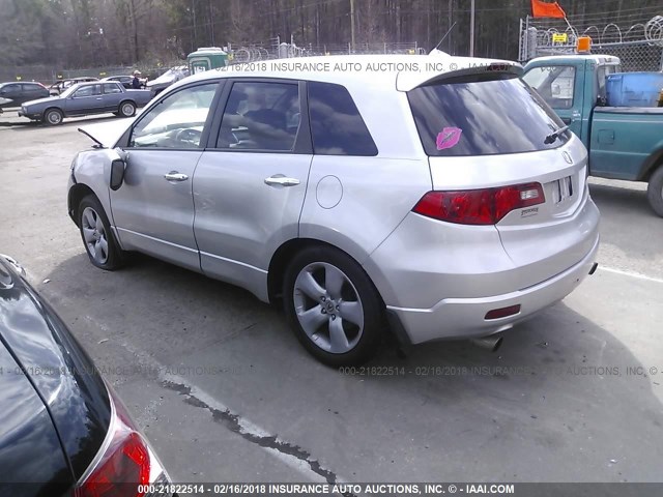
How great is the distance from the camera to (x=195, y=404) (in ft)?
10.6

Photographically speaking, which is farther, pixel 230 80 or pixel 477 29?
pixel 477 29

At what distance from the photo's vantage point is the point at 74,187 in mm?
5238

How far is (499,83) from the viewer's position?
133 inches

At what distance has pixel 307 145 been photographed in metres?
3.36

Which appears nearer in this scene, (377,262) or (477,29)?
(377,262)

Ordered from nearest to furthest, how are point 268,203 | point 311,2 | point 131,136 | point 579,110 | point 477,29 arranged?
point 268,203 < point 131,136 < point 579,110 < point 477,29 < point 311,2

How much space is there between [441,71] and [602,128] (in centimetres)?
457

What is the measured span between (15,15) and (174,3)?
22351 mm

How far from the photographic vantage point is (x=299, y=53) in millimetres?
25781

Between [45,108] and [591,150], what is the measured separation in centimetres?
2061

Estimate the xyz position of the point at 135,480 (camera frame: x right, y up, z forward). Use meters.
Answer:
(-0.51, -0.60, 1.42)

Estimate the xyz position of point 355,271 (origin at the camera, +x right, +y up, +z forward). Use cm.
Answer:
(14, -13, 310)

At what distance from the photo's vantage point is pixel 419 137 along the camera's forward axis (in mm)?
2953

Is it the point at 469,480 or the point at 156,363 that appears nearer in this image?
the point at 469,480

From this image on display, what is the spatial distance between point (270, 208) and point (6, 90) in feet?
98.7

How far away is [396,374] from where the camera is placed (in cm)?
342

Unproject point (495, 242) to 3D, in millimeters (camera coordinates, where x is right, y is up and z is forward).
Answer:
(843, 29, 2840)

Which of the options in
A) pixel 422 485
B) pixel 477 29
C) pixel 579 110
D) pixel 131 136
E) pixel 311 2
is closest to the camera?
pixel 422 485

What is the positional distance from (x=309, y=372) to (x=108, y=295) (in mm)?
2192

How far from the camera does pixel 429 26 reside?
177ft

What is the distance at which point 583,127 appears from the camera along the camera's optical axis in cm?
696

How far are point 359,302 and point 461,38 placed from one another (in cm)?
5685
